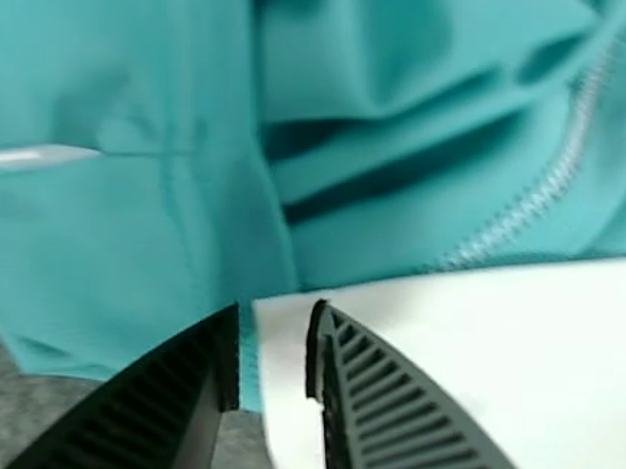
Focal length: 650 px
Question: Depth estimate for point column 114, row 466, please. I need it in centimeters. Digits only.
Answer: 8.6

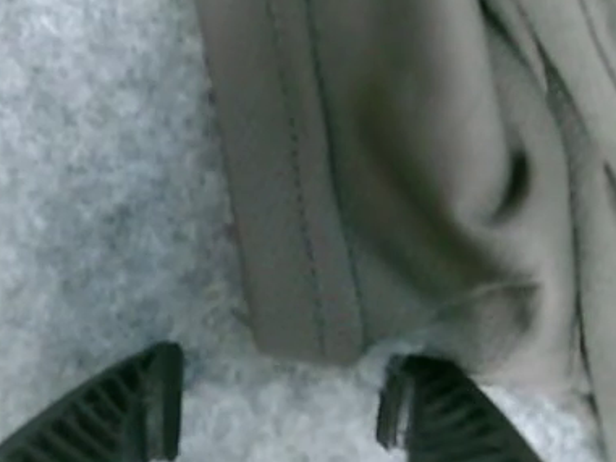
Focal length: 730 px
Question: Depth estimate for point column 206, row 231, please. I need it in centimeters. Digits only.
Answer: 12.0

